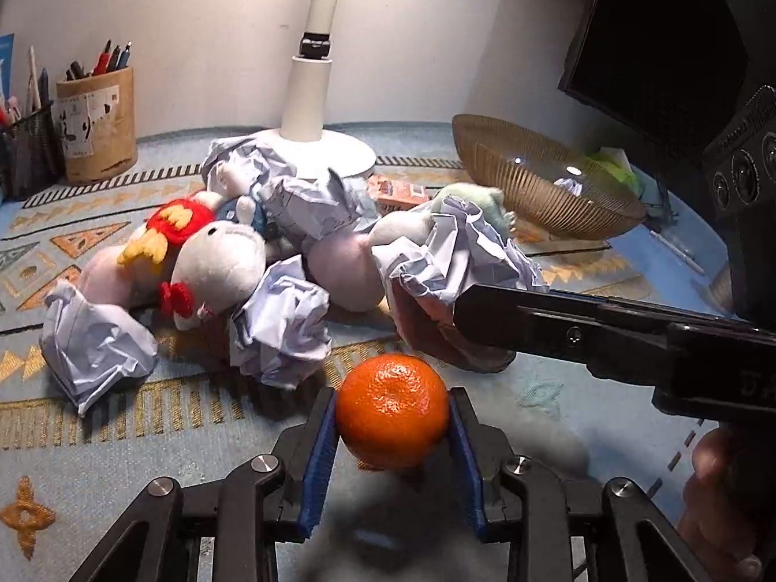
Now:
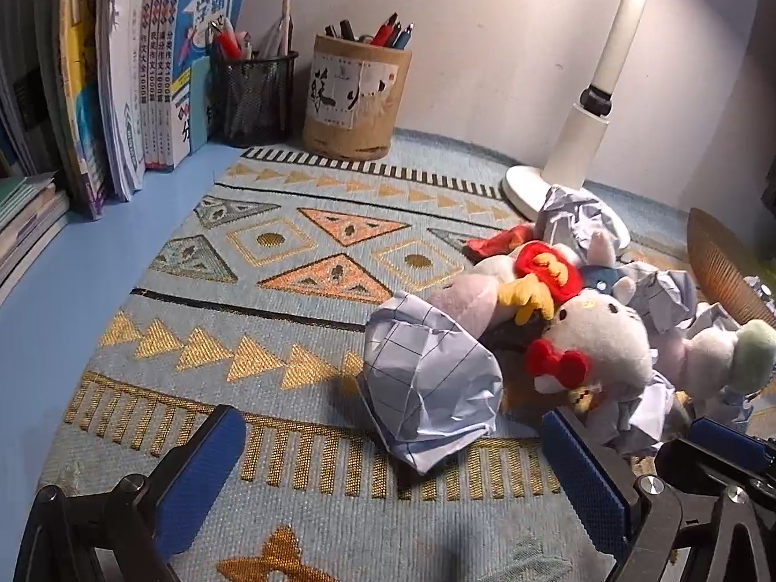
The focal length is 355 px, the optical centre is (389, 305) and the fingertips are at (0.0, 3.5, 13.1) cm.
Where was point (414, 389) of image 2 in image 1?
[59, 349]
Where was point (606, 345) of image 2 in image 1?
[197, 268]
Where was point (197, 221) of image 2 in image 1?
out of view
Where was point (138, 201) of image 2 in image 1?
out of view
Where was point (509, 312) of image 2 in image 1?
[137, 268]
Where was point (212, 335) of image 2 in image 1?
out of view
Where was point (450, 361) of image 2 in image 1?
[70, 320]
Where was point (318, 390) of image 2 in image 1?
[42, 373]
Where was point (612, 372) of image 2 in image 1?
[210, 292]
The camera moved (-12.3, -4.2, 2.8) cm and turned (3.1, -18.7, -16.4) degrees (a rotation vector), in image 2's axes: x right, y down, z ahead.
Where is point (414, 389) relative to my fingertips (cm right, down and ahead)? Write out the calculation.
Match in image 1: (59, 349)
Lens distortion: too large to triangulate
Estimated depth ≈ 12.7 cm
Right of the camera = (x - centre x) × depth / focal length = (414 - 389) × 12.7 / 355 = 0.9 cm
Down from the camera = (y - centre y) × depth / focal length = (389 - 305) × 12.7 / 355 = 3.0 cm
From the fingertips = (right, down, depth) - fingertips = (0.9, 3.0, 12.7) - (0.0, 3.5, 13.1) = (0.9, -0.5, -0.4) cm
Between the fingers? yes
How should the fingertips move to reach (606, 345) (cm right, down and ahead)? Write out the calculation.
Match in image 1: (197, 268)
Lens distortion: too large to triangulate
Estimated depth ≈ 13.2 cm
Right of the camera ≈ 9.4 cm
Down from the camera ≈ 1.7 cm
From the fingertips = (right, down, depth) - fingertips = (9.4, 1.7, 13.2) - (0.0, 3.5, 13.1) = (9.4, -1.8, 0.1) cm
Between the fingers? no
